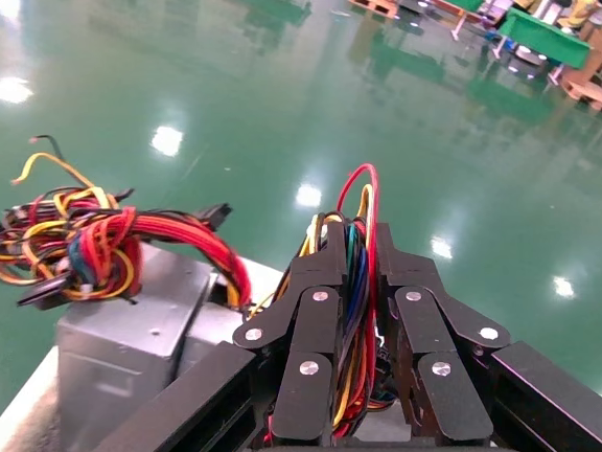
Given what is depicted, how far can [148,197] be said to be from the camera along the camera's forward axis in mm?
1809

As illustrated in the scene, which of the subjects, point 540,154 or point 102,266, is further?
point 540,154

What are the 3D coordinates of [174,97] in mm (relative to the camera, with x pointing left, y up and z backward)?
(657, 666, -2417)

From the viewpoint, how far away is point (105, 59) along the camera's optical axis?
2.472 m

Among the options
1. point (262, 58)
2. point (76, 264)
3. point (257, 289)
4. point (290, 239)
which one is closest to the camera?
point (76, 264)

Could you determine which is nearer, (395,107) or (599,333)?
(599,333)

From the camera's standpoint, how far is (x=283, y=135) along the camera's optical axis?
8.123ft

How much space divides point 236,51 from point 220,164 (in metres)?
1.326

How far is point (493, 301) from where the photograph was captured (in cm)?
201.2

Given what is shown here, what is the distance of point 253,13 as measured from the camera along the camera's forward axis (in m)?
3.781

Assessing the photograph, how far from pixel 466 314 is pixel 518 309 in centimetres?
218.2

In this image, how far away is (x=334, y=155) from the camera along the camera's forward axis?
248.7 cm

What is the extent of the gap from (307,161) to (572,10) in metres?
5.040

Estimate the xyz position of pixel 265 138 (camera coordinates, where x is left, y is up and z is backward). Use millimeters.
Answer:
(179, 454, -2396)

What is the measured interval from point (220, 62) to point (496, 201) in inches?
75.60

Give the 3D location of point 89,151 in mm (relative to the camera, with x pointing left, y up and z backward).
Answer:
(854, 302, -1895)

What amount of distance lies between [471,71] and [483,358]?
196.76 inches

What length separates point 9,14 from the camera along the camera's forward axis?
8.177ft

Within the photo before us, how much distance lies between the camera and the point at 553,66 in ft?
17.925

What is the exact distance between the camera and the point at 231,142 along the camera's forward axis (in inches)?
89.31

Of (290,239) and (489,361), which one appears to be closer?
(489,361)

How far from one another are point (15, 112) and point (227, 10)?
2175 mm

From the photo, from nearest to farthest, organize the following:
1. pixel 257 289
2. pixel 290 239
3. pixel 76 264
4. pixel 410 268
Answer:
1. pixel 410 268
2. pixel 76 264
3. pixel 257 289
4. pixel 290 239
